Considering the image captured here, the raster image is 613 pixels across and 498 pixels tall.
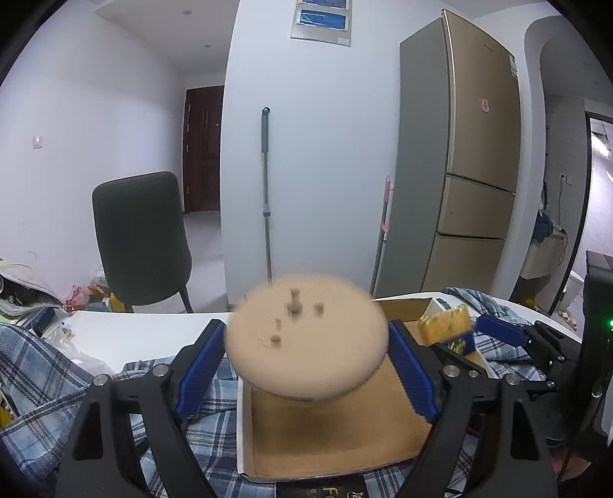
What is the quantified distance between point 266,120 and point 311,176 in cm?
38.2

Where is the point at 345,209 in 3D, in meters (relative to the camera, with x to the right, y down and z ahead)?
(0.217, -0.272, 1.285)

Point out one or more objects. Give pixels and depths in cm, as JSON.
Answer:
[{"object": "tall fridge", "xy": [479, 153], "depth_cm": 71.6}, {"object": "open cardboard box", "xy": [245, 421], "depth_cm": 14.3}, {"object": "round beige soft disc", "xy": [306, 336], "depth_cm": 9.8}, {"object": "white table", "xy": [134, 329], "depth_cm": 25.2}, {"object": "dark chair", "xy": [142, 237], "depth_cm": 71.2}]

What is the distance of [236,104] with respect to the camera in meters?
0.975

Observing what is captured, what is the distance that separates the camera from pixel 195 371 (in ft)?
0.243

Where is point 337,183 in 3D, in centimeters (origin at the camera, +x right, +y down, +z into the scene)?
(17.0, -40.5, 121.8)

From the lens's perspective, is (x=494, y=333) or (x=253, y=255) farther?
(x=253, y=255)

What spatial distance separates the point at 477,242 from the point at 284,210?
99.9 centimetres

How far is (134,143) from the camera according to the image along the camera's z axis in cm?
182.2

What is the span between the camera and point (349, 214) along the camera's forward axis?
1.300m

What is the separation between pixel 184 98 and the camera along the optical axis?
2.834 metres

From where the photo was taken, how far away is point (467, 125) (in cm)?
66.6

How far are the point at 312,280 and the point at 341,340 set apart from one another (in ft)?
0.135

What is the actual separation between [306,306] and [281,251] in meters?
1.232

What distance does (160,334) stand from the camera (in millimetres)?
256

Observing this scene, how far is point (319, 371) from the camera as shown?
3.35 inches

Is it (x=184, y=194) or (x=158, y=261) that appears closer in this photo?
(x=158, y=261)

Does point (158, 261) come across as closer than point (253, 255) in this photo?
Yes
